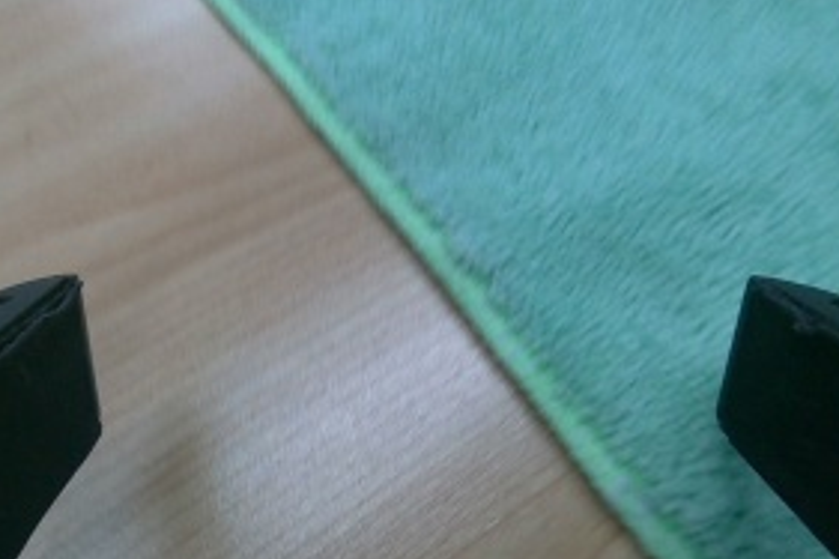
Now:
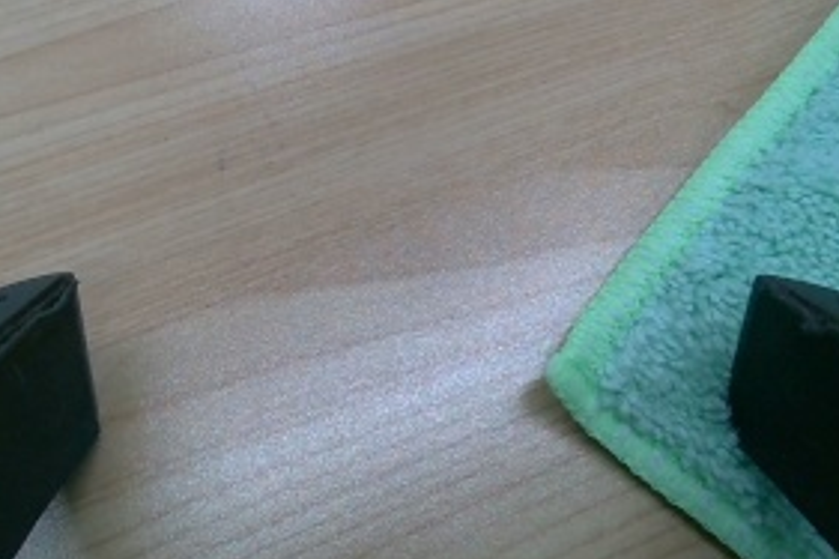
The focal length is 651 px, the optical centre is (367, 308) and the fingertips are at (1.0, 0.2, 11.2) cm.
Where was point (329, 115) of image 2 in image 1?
[113, 87]
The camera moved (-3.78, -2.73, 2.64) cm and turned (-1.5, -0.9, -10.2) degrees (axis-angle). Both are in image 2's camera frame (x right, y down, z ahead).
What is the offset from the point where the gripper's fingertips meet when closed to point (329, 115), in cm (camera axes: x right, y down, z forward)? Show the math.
Same point in image 1: (113, 87)
Lens distortion: small
Corrected for the turn = (113, 87) rotated by (1.5, 0.9, 10.2) degrees = (167, 28)
Parallax in x = 167 − 329 = -162 px
Pixels from centre = 167 − 367 = -200 px
Depth = (focal length × move right − pixels from centre × move ahead) / parallax = (651 × (-3.78) − (-200) × 2.64) / (-162) = (-2460.78 − (-528)) / (-162) = -1932.78 / (-162) = 11.9 cm
Right of the camera = (x − centre x) × depth / focal length = (329 − 367) × 11.9 / 651 = -0.7 cm
Down from the camera = (y − centre y) × depth / focal length = (115 − 308) × 11.9 / 651 = -3.5 cm
Offset = (right, down, depth) − fingertips = (-0.7, -3.5, 11.9) − (1.0, 0.2, 11.2) = (-1.7, -3.7, 0.7) cm
Between the fingers? no
